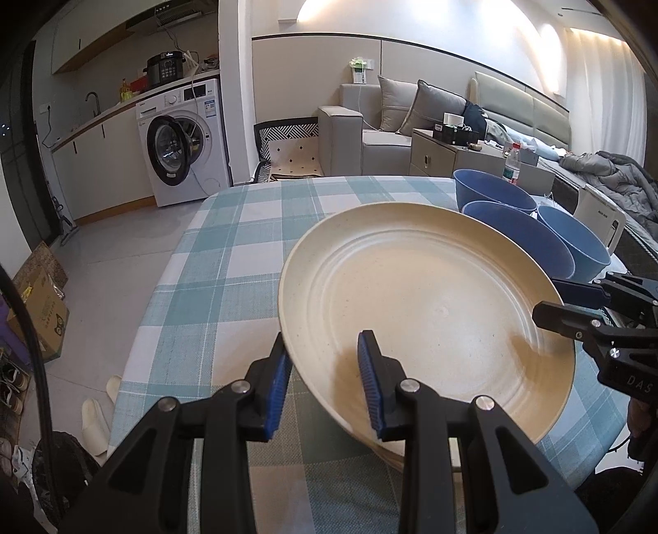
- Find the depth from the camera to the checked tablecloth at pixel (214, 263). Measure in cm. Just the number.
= 33
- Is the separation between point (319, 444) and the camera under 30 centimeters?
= yes
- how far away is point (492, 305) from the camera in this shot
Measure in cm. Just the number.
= 15
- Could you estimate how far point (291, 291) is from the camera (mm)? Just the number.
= 139
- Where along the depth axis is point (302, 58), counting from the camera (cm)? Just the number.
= 144
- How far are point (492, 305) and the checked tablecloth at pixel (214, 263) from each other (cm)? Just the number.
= 33
